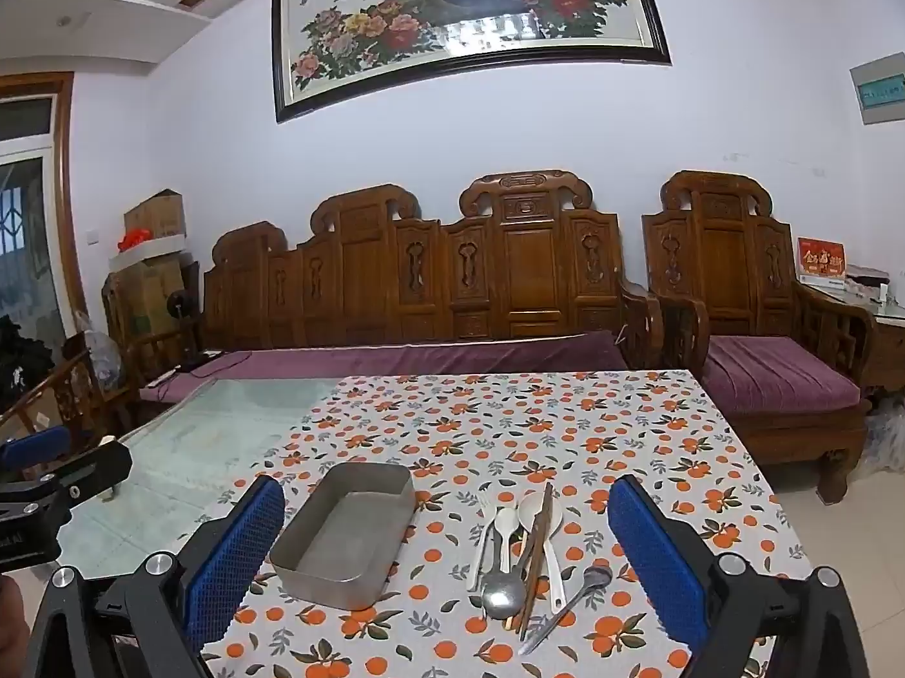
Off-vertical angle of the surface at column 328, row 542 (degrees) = 89 degrees
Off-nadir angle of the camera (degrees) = 73 degrees
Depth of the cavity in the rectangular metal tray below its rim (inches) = 1.9 inches
